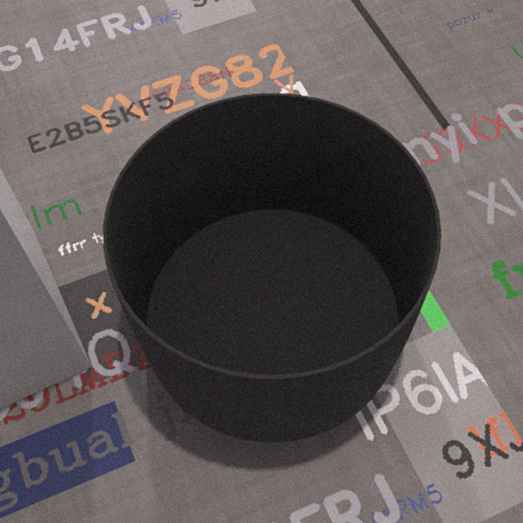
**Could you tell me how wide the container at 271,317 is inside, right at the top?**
10.9 cm

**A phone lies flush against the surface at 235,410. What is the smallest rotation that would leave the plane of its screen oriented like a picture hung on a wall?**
2°

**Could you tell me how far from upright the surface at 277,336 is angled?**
90°

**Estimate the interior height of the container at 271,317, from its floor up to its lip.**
7.2 cm

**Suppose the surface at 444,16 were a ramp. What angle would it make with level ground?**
0°

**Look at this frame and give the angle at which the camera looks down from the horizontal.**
60°

